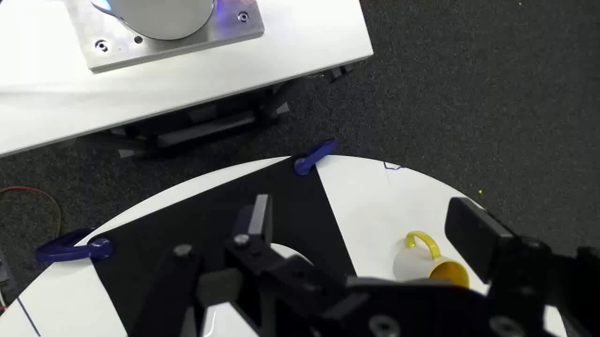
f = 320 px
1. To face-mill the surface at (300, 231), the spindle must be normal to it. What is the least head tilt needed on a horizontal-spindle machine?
88°
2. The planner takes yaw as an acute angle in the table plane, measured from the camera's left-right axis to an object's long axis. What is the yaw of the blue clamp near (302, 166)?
43°
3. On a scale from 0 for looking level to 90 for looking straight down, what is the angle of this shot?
75°
